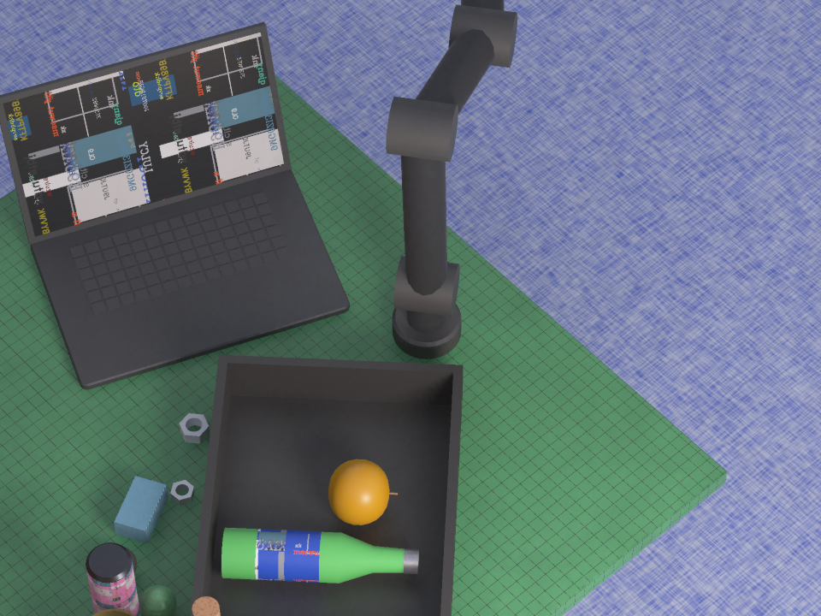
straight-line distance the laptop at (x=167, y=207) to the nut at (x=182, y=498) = 0.45 m
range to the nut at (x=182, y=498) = 3.49 m
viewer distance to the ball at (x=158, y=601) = 3.37 m
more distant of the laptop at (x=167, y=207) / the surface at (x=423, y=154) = The laptop at (x=167, y=207)
